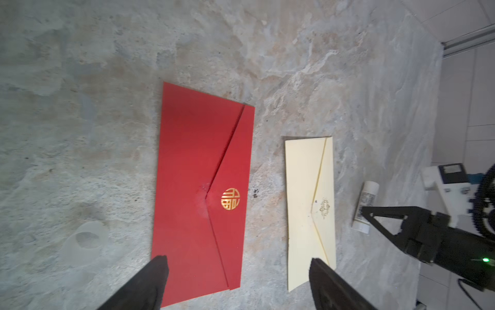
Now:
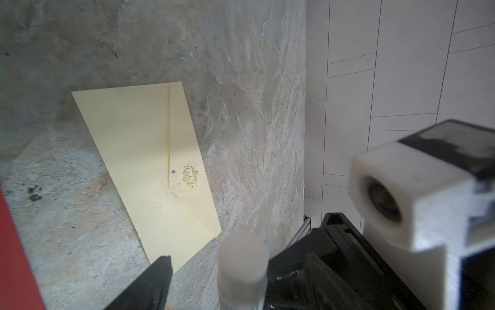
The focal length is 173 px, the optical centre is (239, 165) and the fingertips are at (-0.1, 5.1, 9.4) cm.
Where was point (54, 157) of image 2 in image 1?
[267, 175]
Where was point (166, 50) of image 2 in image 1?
[327, 116]
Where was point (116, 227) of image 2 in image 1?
[278, 229]
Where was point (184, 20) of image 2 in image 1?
[341, 96]
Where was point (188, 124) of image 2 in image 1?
[330, 168]
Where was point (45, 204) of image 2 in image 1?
[257, 201]
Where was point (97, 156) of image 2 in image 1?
[282, 179]
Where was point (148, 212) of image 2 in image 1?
[296, 227]
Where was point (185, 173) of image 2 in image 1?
[322, 205]
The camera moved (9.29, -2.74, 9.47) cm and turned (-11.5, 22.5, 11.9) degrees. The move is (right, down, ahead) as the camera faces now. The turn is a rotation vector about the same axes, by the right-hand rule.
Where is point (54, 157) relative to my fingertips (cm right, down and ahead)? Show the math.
Same point in image 1: (267, 175)
Lens distortion: small
Without the rotation = (267, 175) rotated by (11.5, -22.5, -11.9) degrees = (196, 141)
Parallax in x = 196 - 54 = 142 px
Pixels from centre = 196 - 239 = -43 px
Depth = (focal length · move right - pixels from centre · move ahead) / parallax = (173 · 9.29 - (-43) · 9.47) / 142 = (1607.17 - (-407.21)) / 142 = 2014.38 / 142 = 14.2 cm
Right of the camera = (x - centre x) · depth / focal length = (54 - 239) · 14.2 / 173 = -15.2 cm
Down from the camera = (y - centre y) · depth / focal length = (157 - 165) · 14.2 / 173 = -0.7 cm
From the fingertips = (right, down, depth) - fingertips = (-15.2, -0.7, 14.2) - (-0.1, 5.1, 9.4) = (-15.1, -5.8, 4.8) cm
Between the fingers? no
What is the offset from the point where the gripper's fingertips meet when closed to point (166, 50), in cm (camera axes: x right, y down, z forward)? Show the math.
Same point in image 1: (327, 116)
Lens distortion: small
Without the rotation = (327, 116) rotated by (11.5, -22.5, -11.9) degrees = (242, 72)
Parallax in x = 242 - 166 = 76 px
Pixels from centre = 242 - 239 = 3 px
Depth = (focal length · move right - pixels from centre · move ahead) / parallax = (173 · 9.29 - 3 · 9.47) / 76 = (1607.17 - 28.41) / 76 = 1578.76 / 76 = 20.8 cm
Right of the camera ≈ -8.8 cm
Down from the camera ≈ -13.0 cm
From the fingertips = (right, down, depth) - fingertips = (-8.8, -13.0, 20.8) - (-0.1, 5.1, 9.4) = (-8.7, -18.1, 11.4) cm
Between the fingers? no
